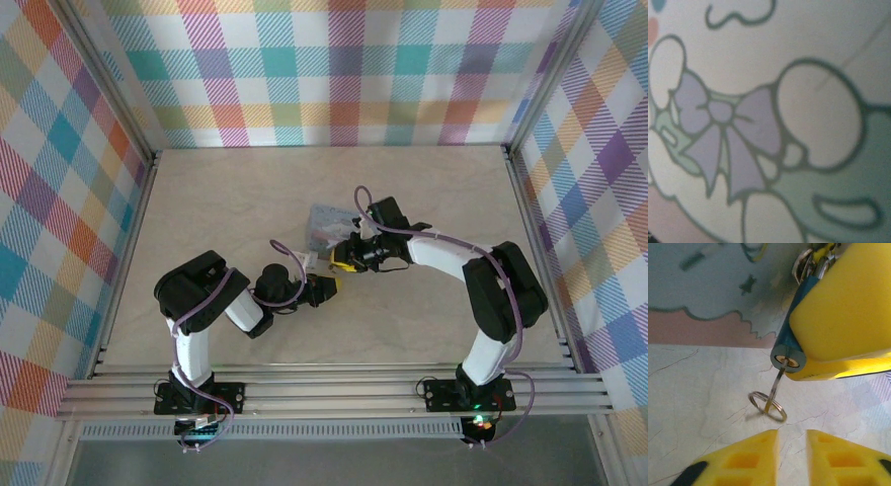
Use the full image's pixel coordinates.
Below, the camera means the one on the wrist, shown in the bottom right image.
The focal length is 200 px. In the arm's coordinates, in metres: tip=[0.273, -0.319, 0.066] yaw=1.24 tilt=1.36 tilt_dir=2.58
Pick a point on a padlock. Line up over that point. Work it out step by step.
Padlock: pixel (788, 351)
Spot straight below the gripper: (731, 466)
Gap right in the picture ≈ -0.039 m, ignoring height (the point only appears right of the landing spot because of the viewpoint)
Gap up in the picture ≈ 0.002 m
Picture right, in the arm's axes = (cos(yaw), sin(yaw)) = (cos(1.24), sin(1.24)) = (0.325, 0.946)
Picture up, in the arm's axes = (-sin(yaw), cos(yaw)) = (-0.946, 0.325)
Move = gap right * picture right + gap up * picture up = -0.039 * (0.325, 0.946) + 0.002 * (-0.946, 0.325) = (-0.015, -0.036) m
Target = tip + move = (0.273, -0.319) + (-0.015, -0.036) = (0.258, -0.355) m
Length of the move = sqrt((-0.015)^2 + (-0.036)^2) = 0.039 m
Already lined up (within 0.02 m)? 0.039 >= 0.02, so no
